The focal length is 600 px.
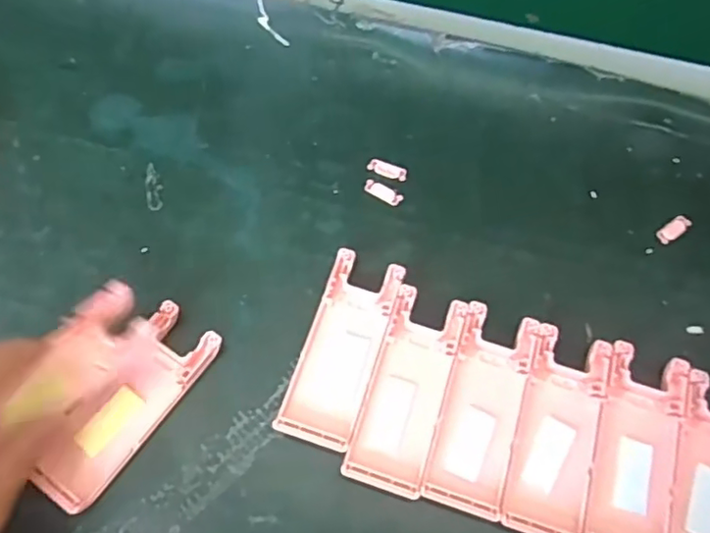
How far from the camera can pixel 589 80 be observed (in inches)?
15.21

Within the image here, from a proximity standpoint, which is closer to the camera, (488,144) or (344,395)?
(344,395)

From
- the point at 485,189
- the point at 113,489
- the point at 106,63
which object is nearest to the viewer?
the point at 113,489

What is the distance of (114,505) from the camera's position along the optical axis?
0.29 metres

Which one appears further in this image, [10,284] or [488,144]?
[488,144]

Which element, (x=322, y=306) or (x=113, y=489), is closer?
(x=113, y=489)

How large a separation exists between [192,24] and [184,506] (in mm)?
308

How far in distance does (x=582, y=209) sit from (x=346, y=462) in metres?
0.21

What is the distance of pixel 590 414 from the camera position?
12.23 inches

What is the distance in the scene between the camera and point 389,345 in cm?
32.4

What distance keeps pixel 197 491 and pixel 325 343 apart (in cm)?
9.7

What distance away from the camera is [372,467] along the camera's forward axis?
0.29 meters

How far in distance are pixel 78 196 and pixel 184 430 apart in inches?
6.31

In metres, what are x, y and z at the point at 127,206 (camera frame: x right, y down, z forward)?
(-0.137, -0.036, 0.361)

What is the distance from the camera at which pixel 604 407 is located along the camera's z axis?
313 millimetres

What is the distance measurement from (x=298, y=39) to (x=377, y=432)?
0.26 metres

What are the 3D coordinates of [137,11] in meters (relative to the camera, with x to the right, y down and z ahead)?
(-0.151, -0.177, 0.417)

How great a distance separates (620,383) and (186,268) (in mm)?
245

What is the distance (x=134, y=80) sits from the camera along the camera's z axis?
1.317 ft

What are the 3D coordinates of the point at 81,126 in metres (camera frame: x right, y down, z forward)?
(-0.177, -0.091, 0.389)

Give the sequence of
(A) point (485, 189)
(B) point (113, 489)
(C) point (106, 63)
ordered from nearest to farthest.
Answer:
1. (B) point (113, 489)
2. (A) point (485, 189)
3. (C) point (106, 63)

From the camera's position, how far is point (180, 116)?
0.39 m

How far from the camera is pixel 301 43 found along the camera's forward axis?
16.00 inches
